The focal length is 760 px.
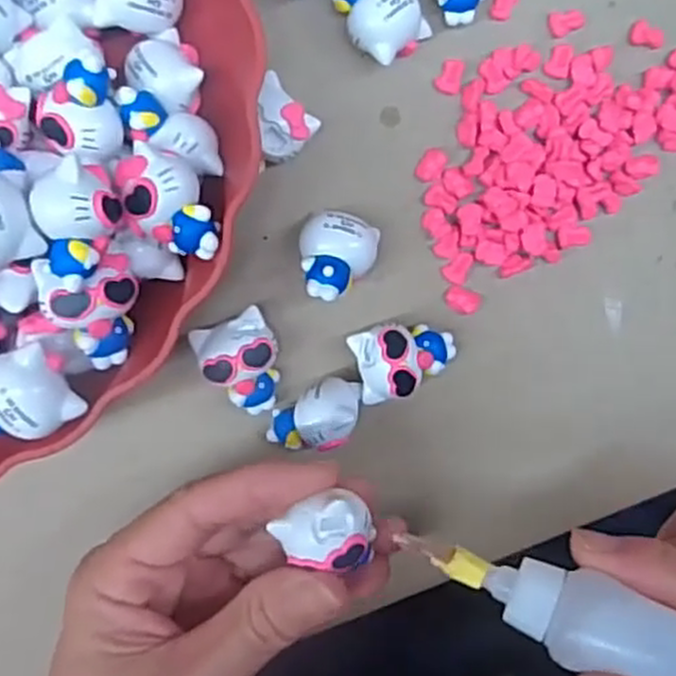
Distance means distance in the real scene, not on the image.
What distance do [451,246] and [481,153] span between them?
3.4 cm

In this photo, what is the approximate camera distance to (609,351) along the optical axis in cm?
27.0

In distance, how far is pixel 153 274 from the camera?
0.810 feet

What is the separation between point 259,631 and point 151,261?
0.12m

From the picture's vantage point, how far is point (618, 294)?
26.9cm

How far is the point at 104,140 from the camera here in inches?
9.12

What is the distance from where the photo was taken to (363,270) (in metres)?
0.26

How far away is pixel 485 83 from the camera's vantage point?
259 mm

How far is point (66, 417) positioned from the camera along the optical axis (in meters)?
0.23

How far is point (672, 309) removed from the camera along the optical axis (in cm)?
26.8

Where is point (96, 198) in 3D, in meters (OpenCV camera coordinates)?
(-0.062, -0.038, 0.210)

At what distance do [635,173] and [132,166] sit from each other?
17.0 cm

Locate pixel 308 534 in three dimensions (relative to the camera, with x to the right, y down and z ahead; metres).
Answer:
(-0.007, 0.055, 0.217)

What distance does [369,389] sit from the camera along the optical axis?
26.2 centimetres

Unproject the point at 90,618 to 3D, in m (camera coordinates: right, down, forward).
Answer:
(-0.069, 0.080, 0.230)
